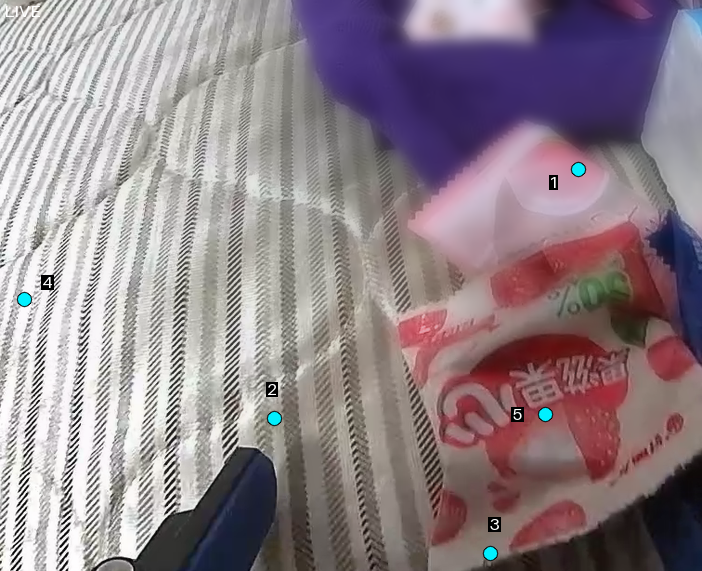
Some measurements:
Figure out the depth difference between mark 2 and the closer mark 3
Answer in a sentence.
The camera's distance to mark 2 is greater than its distance to mark 3 by 0.038 m.
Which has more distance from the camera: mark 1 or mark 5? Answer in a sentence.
Out of mark 5 and mark 1, the one further from the camera is mark 1.
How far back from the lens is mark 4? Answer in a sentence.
In camera coordinates, mark 4 has a depth of 0.169 m.
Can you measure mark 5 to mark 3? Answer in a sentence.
The 3D distance between mark 5 and mark 3 comes to 0.030 m.
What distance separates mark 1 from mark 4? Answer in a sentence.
The segment joining mark 1 and mark 4 has a length of 0.174 m.
